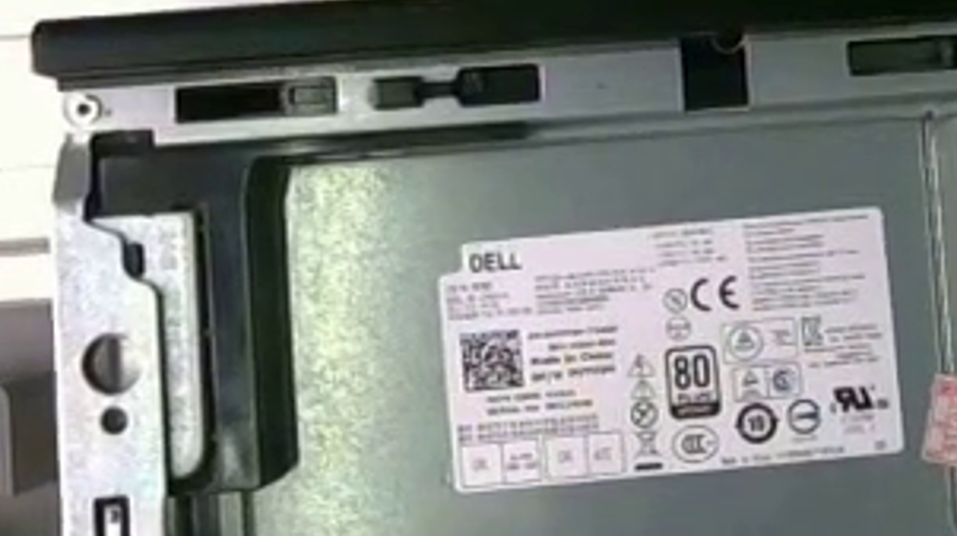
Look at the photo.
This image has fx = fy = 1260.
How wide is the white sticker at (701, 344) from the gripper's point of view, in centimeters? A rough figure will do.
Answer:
4 centimeters
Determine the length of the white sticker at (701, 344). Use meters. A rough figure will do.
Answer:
0.08 meters
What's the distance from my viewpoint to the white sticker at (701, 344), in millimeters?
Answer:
216 millimeters
